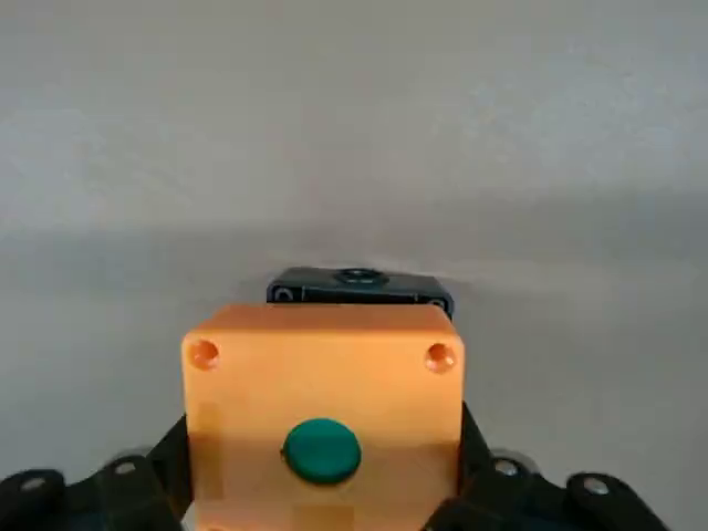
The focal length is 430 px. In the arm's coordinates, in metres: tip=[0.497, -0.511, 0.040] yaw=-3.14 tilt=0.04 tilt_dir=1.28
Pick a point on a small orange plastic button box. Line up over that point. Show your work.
Small orange plastic button box: pixel (323, 416)
Where the gripper would land: (333, 410)
Offset right in the picture: about 0.001 m
Offset up in the picture: about 0.018 m
Picture right, in the arm's axes = (cos(yaw), sin(yaw)) = (cos(-3.14), sin(-3.14)) = (-1.000, -0.002)
Picture up, in the arm's axes = (-sin(yaw), cos(yaw)) = (0.002, -1.000)
Move = offset right * picture right + offset up * picture up = 0.001 * (-1.000, -0.002) + 0.018 * (0.002, -1.000) = (-0.001, -0.018) m
Goal = tip + move = (0.497, -0.511) + (-0.001, -0.018) = (0.496, -0.529) m
Distance to move = sqrt((-0.001)^2 + (-0.018)^2) = 0.018 m
Already lined up (within 0.02 m)? 0.018 < 0.02, so yes
